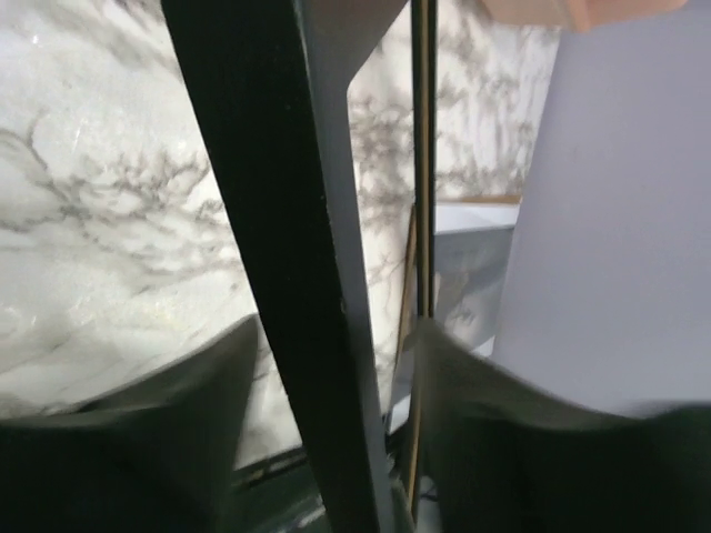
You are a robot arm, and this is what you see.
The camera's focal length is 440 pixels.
> Hey, which is nearer the camera, the spot at pixel (531, 49) or the spot at pixel (400, 154)?
the spot at pixel (400, 154)
> What's the distance between the spot at pixel (134, 285) and the spot at pixel (339, 416)? No need to be exact.
173 millimeters
> So how far away from us is the spot at pixel (462, 59) in this picture? No need to be exact.
526 millimeters
> Is the spot at pixel (639, 32) nearer to the point the photo was taken from than the spot at pixel (134, 285)? Return a boolean.
false
